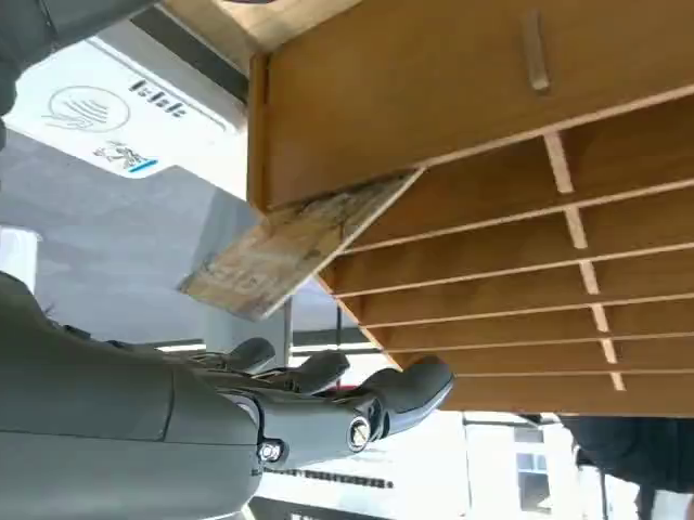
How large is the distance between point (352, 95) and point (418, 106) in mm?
27

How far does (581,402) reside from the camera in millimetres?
226

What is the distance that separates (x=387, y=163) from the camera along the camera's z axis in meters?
0.145

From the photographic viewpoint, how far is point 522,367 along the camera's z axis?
219mm

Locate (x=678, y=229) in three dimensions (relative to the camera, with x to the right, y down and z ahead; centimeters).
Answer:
(9.6, -0.9, 14.3)

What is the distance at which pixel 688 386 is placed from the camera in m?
0.208

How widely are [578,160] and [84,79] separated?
0.539 ft

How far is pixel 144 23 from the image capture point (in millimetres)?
157

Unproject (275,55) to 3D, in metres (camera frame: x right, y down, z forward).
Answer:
(-0.029, -0.084, 0.191)

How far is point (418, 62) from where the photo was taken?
0.150 metres

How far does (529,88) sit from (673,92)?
1.23 inches

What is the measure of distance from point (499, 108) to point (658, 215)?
0.201ft

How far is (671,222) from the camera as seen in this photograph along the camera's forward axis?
0.475ft

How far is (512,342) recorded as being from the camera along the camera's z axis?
0.668 feet

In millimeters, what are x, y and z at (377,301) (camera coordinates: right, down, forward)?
(14, 19, 218)

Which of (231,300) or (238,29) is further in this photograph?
(238,29)

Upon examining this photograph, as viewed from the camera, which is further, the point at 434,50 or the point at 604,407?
the point at 604,407

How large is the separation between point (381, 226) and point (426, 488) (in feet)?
13.748

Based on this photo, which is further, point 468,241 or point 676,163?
point 468,241

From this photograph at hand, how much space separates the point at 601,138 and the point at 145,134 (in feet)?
0.546

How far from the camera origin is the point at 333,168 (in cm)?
15.7
